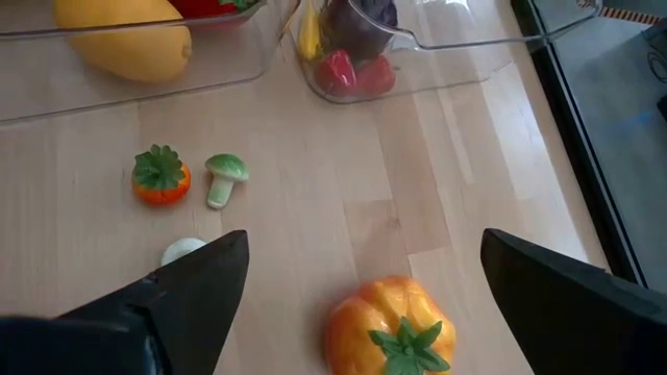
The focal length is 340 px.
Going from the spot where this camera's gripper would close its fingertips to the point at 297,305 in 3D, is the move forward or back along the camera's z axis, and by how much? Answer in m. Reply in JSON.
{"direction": "forward", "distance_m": 0.131}

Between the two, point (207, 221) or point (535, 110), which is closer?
point (207, 221)

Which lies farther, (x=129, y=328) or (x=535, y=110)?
(x=535, y=110)

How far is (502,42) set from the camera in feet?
0.880

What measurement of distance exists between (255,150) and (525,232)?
0.891 feet

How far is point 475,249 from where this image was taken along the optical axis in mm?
308

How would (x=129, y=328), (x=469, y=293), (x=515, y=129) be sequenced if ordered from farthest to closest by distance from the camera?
1. (x=515, y=129)
2. (x=469, y=293)
3. (x=129, y=328)

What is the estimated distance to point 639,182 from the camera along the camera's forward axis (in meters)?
1.802

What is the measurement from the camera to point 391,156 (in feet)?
1.001

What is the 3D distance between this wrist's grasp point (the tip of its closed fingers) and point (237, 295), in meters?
0.042

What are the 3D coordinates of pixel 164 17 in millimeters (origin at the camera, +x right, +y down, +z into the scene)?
(-109, -111, 217)

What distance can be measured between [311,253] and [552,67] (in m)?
0.371

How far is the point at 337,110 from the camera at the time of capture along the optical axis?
0.298m

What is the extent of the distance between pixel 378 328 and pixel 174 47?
0.217 m

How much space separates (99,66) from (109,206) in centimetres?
9.0

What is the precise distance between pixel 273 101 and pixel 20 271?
0.646ft

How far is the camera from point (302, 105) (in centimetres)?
28.8

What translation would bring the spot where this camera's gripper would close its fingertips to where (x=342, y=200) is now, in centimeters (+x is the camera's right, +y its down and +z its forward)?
(-0.3, -0.9, 16.7)

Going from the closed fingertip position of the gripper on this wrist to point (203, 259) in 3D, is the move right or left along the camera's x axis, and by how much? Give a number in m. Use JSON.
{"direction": "left", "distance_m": 0.041}

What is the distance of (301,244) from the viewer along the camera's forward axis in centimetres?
25.5

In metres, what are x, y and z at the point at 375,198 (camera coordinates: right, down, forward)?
(0.036, 0.008, 0.288)

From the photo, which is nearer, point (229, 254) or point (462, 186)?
point (229, 254)

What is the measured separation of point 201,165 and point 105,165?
0.060 metres

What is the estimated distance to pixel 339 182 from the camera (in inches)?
11.01

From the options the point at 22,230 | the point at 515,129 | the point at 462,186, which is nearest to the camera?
the point at 22,230

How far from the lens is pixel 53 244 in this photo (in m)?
0.202

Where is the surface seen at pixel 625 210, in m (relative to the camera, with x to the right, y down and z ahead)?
(0.327, 0.025, 0.375)
